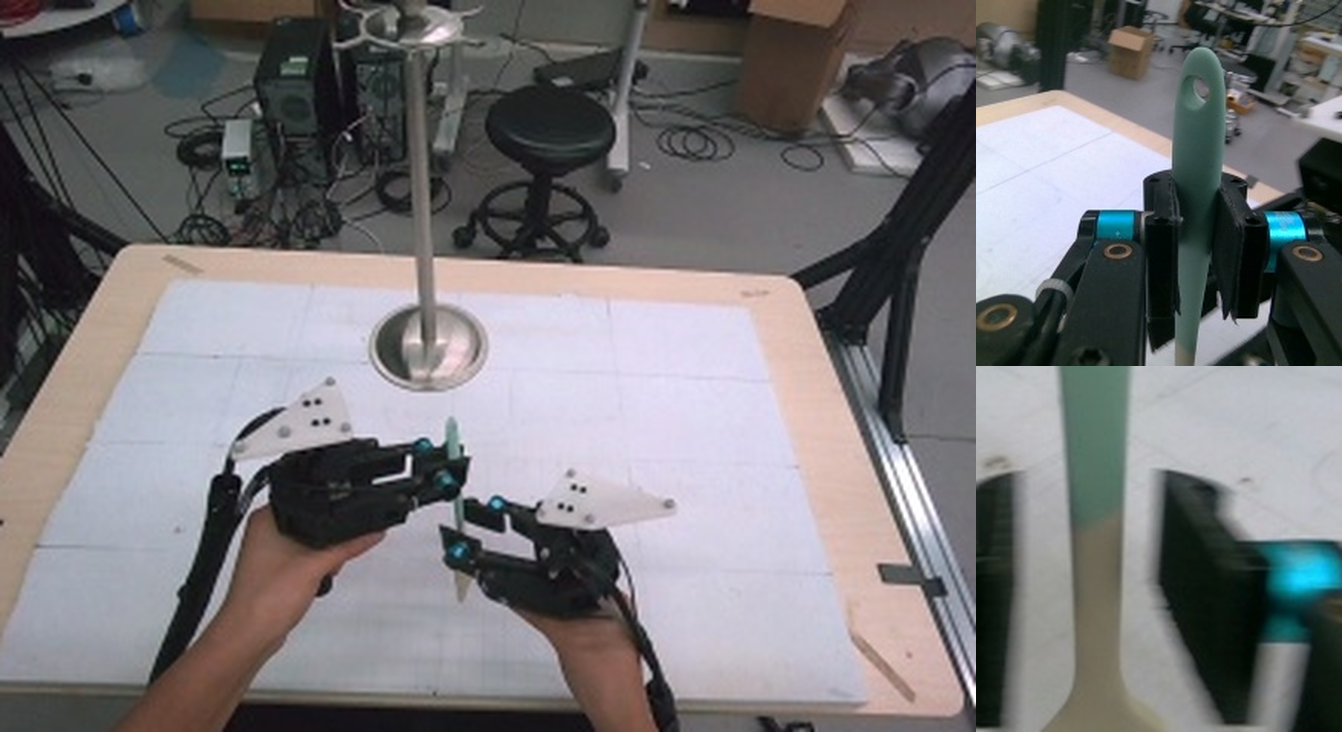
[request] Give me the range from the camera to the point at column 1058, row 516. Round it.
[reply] It's roughly 0.31 m from the lens.
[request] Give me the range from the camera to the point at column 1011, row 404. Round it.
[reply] It's roughly 0.42 m from the lens.
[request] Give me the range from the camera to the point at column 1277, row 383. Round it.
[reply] It's roughly 0.40 m from the lens.
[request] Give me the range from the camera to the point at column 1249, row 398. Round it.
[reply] It's roughly 0.39 m from the lens.
